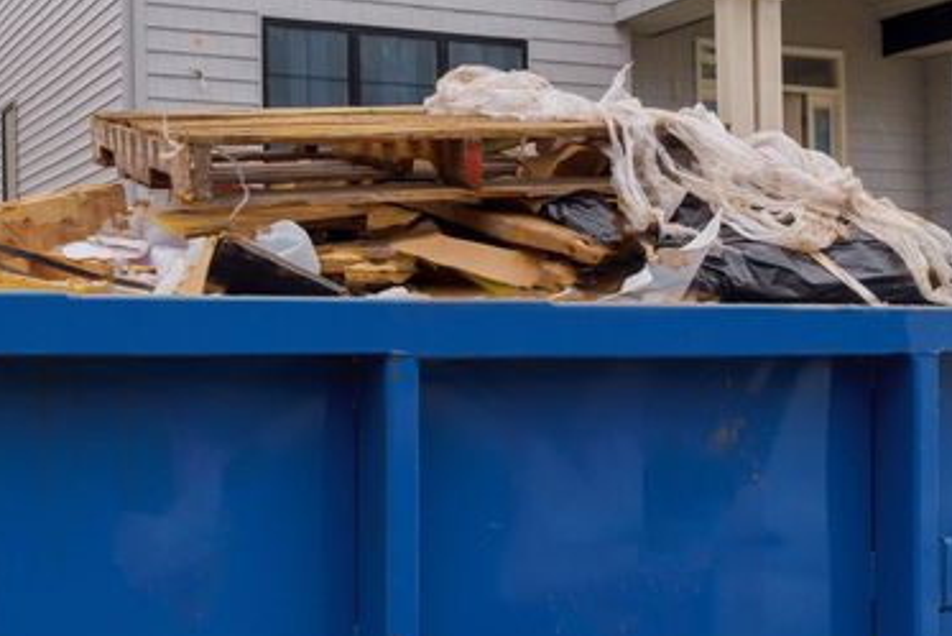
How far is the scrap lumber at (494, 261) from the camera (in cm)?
288.1
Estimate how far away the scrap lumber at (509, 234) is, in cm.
301.9
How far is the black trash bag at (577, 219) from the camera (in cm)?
313.3
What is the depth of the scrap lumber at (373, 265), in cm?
284.5
